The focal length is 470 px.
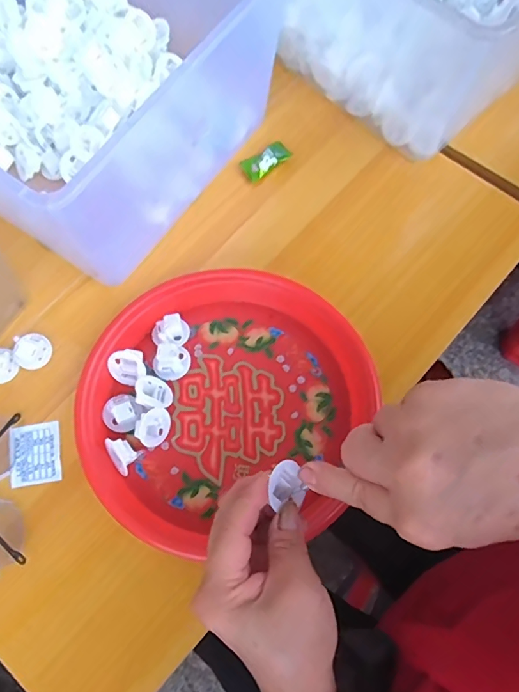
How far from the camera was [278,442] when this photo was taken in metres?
0.380

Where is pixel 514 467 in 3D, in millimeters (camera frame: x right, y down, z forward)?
(106, 53, 194)

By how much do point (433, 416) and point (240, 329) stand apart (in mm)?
235

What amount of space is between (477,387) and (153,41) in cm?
47.9

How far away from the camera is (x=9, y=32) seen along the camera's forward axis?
489 mm

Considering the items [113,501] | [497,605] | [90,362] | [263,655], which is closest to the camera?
[263,655]

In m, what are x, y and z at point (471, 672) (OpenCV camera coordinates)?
(0.102, 0.158, 0.206)

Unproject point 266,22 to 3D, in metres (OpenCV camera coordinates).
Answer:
(0.005, -0.306, 0.518)

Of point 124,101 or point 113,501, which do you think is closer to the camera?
point 113,501

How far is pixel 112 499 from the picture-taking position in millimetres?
338

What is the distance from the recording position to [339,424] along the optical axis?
382mm

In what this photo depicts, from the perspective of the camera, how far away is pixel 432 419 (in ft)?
0.695

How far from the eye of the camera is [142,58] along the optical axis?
1.670ft

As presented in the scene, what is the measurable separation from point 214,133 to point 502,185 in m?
0.283

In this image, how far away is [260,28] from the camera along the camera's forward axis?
520 millimetres

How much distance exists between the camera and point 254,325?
424mm

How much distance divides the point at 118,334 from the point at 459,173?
364mm

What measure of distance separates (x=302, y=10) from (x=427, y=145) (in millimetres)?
175

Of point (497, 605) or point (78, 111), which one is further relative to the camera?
point (78, 111)

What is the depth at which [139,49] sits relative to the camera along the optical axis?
50.9cm

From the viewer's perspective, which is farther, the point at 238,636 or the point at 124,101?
the point at 124,101

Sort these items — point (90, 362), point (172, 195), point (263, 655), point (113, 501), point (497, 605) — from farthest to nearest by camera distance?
1. point (172, 195)
2. point (90, 362)
3. point (113, 501)
4. point (497, 605)
5. point (263, 655)

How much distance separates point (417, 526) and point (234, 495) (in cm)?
10.9
